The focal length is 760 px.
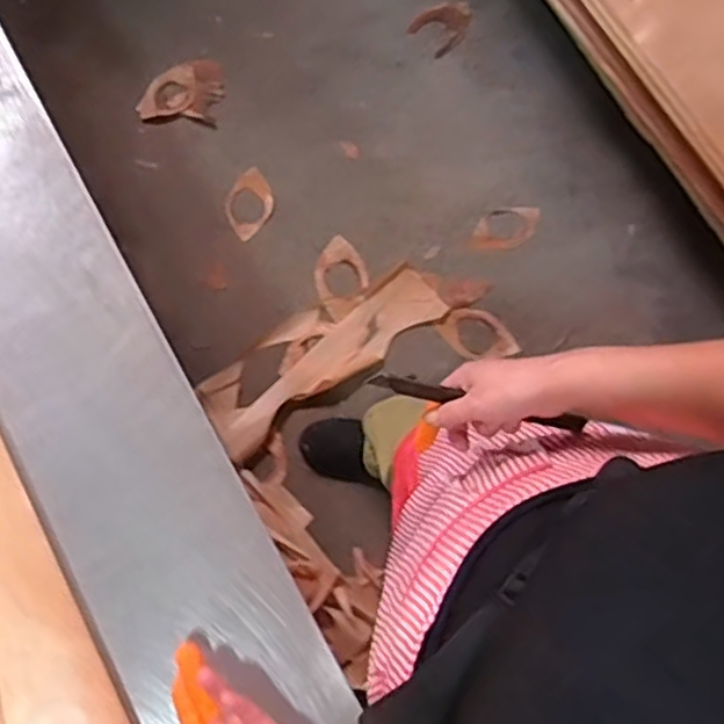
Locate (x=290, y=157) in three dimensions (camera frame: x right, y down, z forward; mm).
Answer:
(-154, -441, 1588)

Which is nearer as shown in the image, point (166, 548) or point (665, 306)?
point (166, 548)

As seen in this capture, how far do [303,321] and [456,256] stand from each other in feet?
1.100

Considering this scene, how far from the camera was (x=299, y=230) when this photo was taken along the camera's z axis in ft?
5.077

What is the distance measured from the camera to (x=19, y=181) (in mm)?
719

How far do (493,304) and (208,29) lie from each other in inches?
35.64

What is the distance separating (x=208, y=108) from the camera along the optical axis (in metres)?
1.635

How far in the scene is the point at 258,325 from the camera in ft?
4.965

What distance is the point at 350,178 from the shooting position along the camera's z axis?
158.6cm

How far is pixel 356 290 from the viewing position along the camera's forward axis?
1502mm

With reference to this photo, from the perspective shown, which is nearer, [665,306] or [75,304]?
[75,304]

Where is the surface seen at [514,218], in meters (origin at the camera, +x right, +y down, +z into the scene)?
(0.310, -0.297, 1.543)

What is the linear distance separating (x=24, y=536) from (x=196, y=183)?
1.065 m

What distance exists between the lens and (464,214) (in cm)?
155.7

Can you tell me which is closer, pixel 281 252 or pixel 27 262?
pixel 27 262

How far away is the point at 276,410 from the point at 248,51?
33.08 inches

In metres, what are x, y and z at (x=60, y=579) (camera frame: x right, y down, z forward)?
(-0.235, 0.167, 0.603)

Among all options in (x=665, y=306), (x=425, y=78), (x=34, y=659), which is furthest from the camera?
(x=425, y=78)

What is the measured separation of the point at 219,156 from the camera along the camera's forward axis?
5.142ft

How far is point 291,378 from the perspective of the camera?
1.429 m

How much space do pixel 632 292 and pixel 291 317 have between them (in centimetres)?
66.5

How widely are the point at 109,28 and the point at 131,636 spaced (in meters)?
1.434

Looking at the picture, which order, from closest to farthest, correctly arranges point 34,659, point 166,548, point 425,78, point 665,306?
point 34,659
point 166,548
point 665,306
point 425,78
